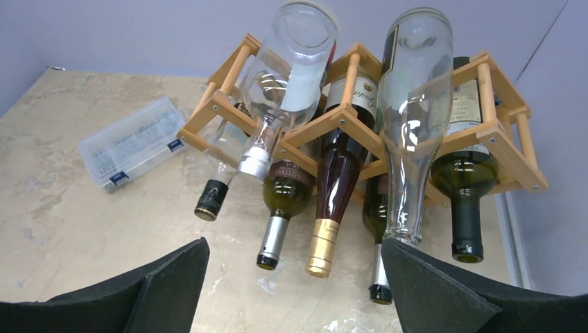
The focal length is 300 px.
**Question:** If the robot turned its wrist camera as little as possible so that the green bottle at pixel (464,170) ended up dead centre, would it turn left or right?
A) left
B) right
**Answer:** B

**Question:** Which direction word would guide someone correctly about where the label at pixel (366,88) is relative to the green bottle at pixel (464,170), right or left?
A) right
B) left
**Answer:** B

